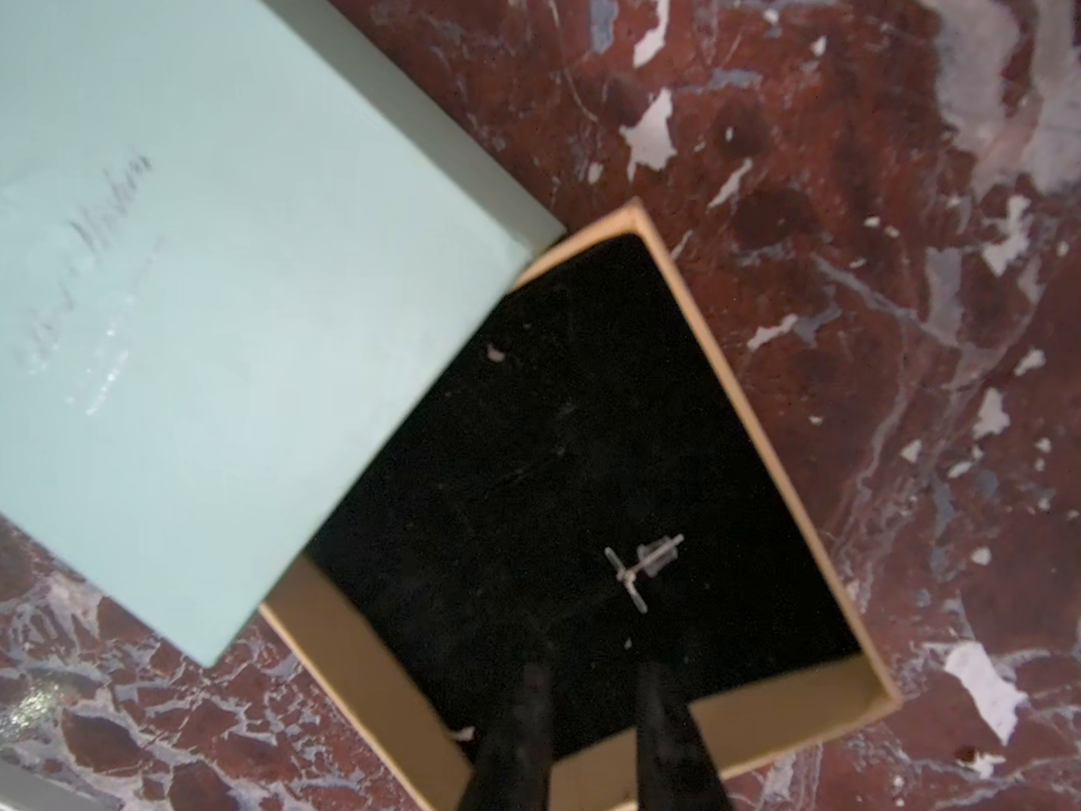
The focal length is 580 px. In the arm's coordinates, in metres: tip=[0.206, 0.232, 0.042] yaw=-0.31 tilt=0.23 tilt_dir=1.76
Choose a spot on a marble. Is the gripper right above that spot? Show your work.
Marble: at (1039, 187)
Where the gripper would land: (602, 617)
Error right in the picture ≈ 0.074 m
Error up in the picture ≈ 0.074 m
Picture right, in the arm's axes = (cos(yaw), sin(yaw)) = (cos(-0.31), sin(-0.31)) = (0.952, -0.305)
Picture up, in the arm's axes = (-sin(yaw), cos(yaw)) = (0.305, 0.952)
Move = error right · picture right + error up · picture up = 0.074 · (0.952, -0.305) + 0.074 · (0.305, 0.952) = (0.093, 0.048) m
Goal = tip + move = (0.206, 0.232) + (0.093, 0.048) = (0.299, 0.280) m
Distance to move = √(0.093² + 0.048²) = 0.105 m
Lined up (within 0.02 m)? 0.105 ≥ 0.02, so no
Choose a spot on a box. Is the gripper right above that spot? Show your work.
Box: at (781, 713)
Where the gripper would land: (602, 617)
Error right in the picture ≈ 0.033 m
Error up in the picture ≈ -0.011 m
Picture right, in the arm's axes = (cos(yaw), sin(yaw)) = (cos(-0.31), sin(-0.31)) = (0.952, -0.305)
Picture up, in the arm's axes = (-sin(yaw), cos(yaw)) = (0.305, 0.952)
Move = error right · picture right + error up · picture up = 0.033 · (0.952, -0.305) + (-0.011) · (0.305, 0.952) = (0.028, -0.021) m
Goal = tip + move = (0.206, 0.232) + (0.028, -0.021) = (0.234, 0.211) m
Distance to move = √(0.028² + (-0.021)²) = 0.035 m
Lined up (within 0.02 m)? 0.035 ≥ 0.02, so no
